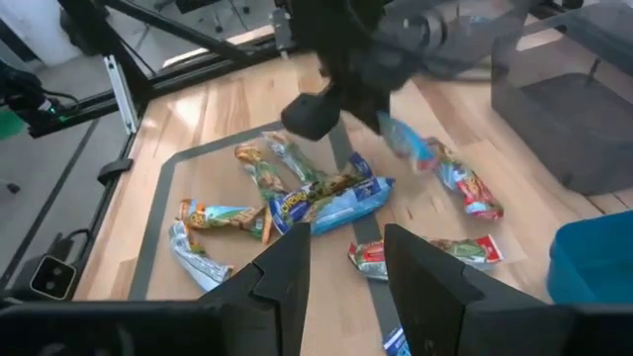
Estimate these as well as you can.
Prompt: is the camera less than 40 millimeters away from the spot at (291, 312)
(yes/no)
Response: no

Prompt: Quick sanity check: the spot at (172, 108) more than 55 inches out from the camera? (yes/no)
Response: no

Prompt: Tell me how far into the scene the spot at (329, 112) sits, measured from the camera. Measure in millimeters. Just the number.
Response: 311

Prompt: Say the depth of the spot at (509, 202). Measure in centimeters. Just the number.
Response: 32.2

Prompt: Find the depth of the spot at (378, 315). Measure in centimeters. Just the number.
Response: 28.3

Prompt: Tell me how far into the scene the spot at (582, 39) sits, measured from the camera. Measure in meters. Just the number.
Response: 0.377

